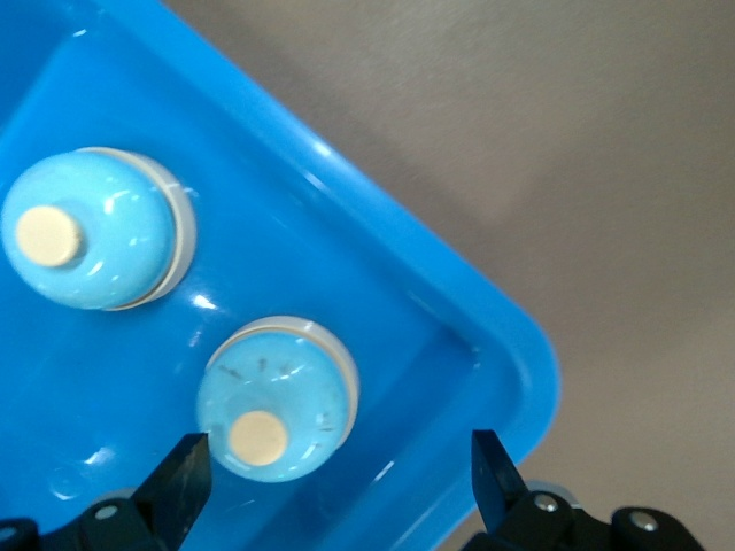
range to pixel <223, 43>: 17.6 centimeters
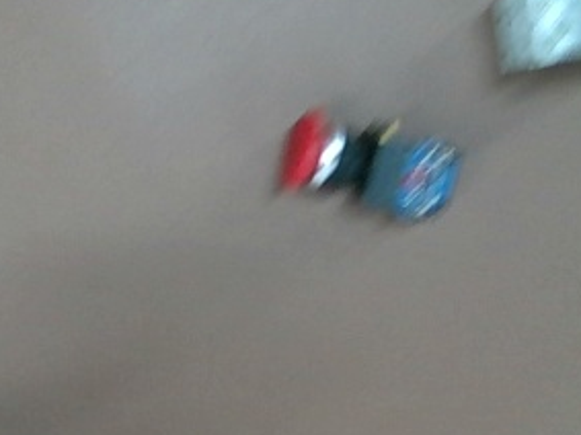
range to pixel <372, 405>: 43.9 centimeters
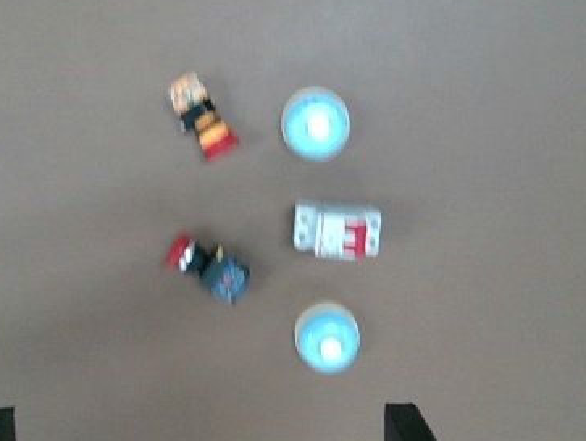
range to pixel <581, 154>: 62.2 centimeters
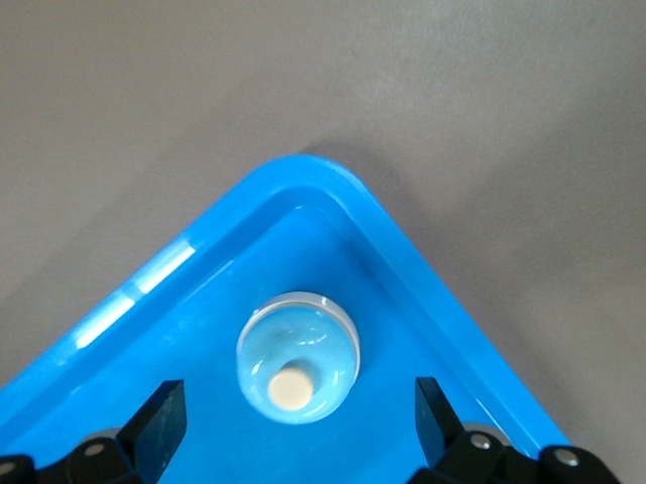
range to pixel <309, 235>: 20.4 centimeters
